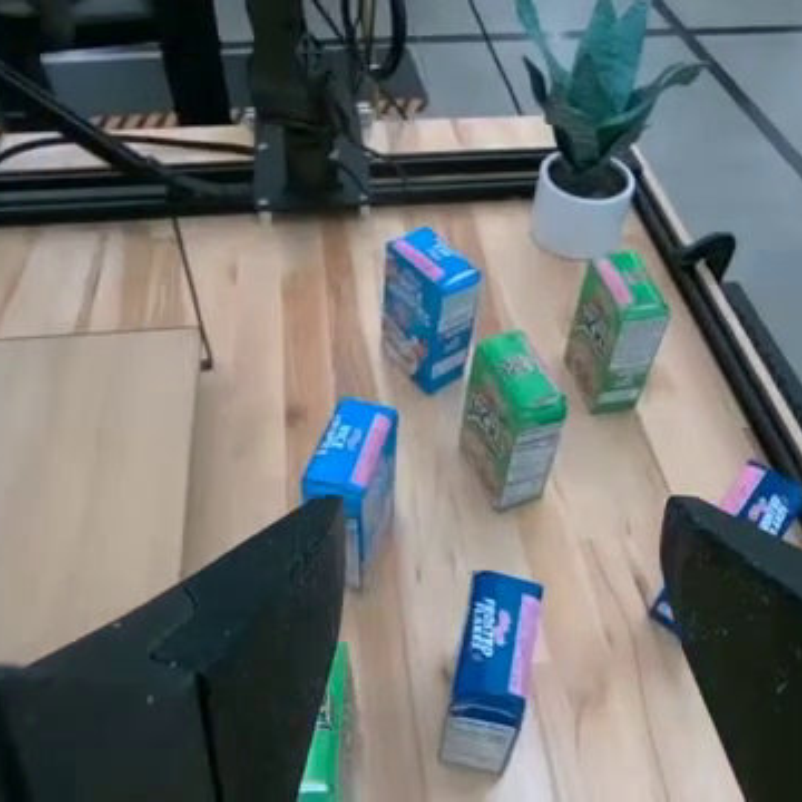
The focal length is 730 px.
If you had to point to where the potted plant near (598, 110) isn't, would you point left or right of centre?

Left.

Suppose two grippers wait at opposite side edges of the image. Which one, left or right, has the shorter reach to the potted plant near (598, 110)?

Right.

